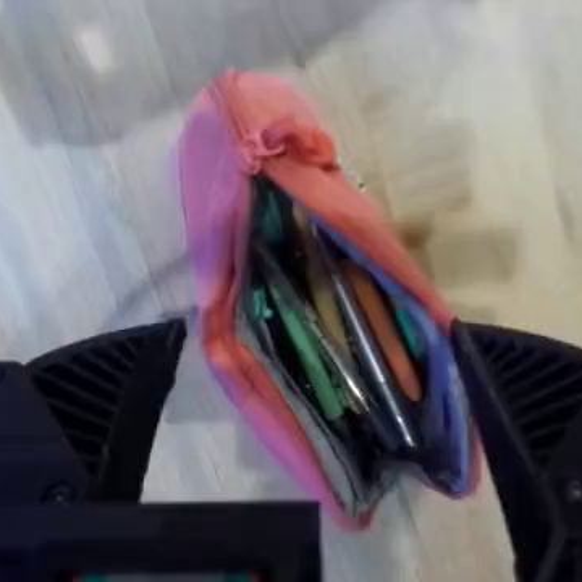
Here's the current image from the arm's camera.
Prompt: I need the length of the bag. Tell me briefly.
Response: around 8.4 inches

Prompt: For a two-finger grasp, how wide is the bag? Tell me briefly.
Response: The bag: about 3.8 inches.

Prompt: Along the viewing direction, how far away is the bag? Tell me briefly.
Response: Maybe 8.6 inches.

